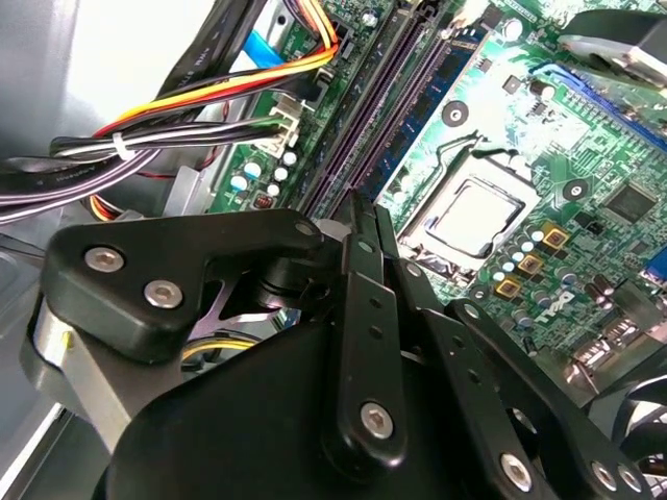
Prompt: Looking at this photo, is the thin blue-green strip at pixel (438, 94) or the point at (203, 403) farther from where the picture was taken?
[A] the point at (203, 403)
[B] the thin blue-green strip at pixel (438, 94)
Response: B

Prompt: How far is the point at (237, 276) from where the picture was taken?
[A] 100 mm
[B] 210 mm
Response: A

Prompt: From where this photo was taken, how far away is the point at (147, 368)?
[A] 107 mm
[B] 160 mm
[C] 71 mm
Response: C

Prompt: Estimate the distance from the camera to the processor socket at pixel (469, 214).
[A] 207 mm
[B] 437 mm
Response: A

